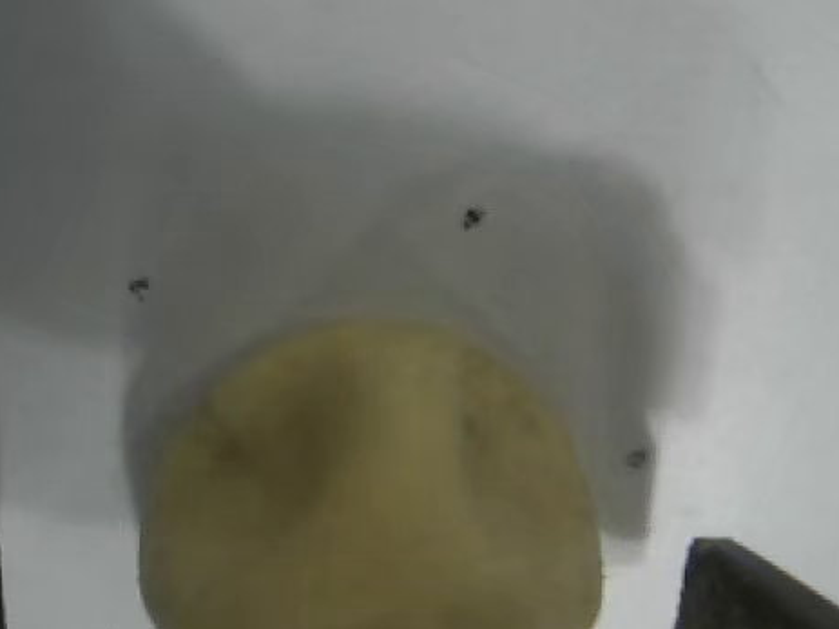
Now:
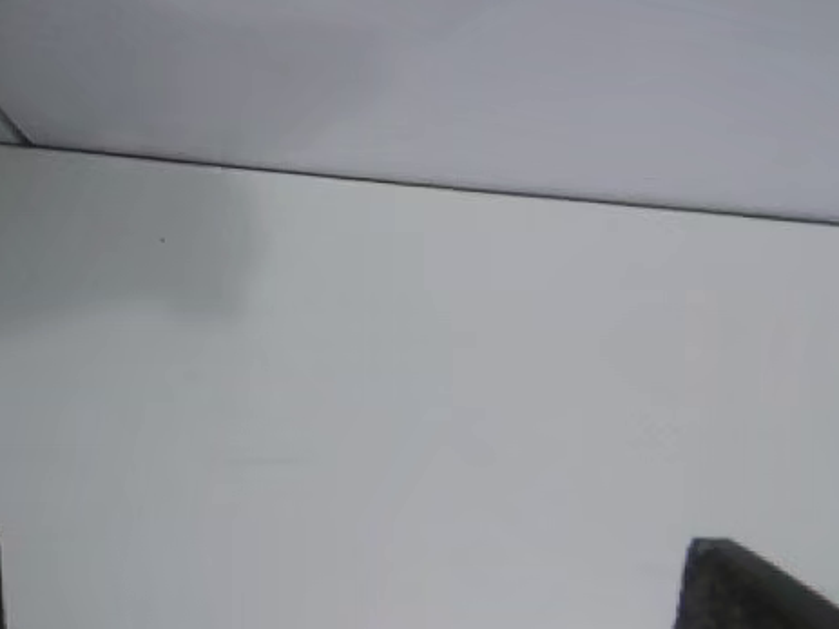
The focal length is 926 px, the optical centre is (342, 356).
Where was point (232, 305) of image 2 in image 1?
out of view
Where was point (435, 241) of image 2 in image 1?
out of view
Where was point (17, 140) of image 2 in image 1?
out of view
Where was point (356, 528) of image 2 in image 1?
out of view
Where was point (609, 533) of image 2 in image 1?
out of view
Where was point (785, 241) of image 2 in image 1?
out of view
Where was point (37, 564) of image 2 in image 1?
out of view
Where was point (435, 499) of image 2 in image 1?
out of view
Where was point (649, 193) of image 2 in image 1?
out of view
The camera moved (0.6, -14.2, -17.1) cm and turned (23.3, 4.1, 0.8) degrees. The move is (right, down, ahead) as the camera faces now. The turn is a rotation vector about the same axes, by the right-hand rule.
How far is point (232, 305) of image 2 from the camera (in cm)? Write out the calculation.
Same point in image 1: out of view, so can't triangulate
Estimated depth ~ 32.7 cm
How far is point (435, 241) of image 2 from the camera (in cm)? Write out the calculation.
Same point in image 1: out of view, so can't triangulate
Estimated depth ~ 33.4 cm
